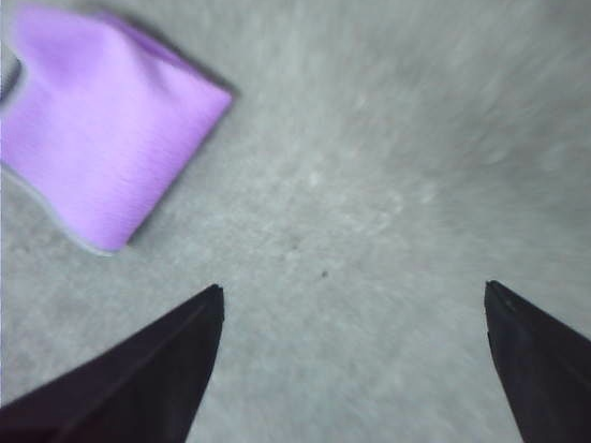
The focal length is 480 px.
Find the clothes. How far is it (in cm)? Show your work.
Pixel: (102, 137)
Edge pixels: (27, 189), (143, 32)
Size in pixels = sqrt((143 - 27)^2 + (189 - 32)^2) = 195 px
True size ≈ 12.4 cm
Depth = focal length * true size / size in pixels = 480 * 12.4 / 195 = 30.5 cm
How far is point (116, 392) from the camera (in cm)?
7.7
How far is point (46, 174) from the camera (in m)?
0.306
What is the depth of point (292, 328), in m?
0.279
